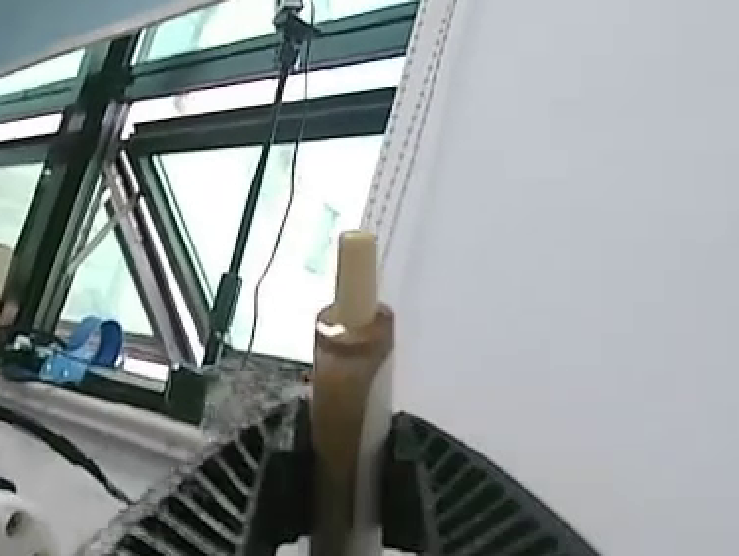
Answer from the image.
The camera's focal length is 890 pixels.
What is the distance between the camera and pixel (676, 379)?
21.3 inches.
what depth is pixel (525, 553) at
3.7 inches.
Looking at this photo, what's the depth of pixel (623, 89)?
24.8 inches.
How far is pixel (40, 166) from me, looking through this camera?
61.6 inches.
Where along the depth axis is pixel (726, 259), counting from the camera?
21.3 inches.
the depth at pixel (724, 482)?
19.8 inches.
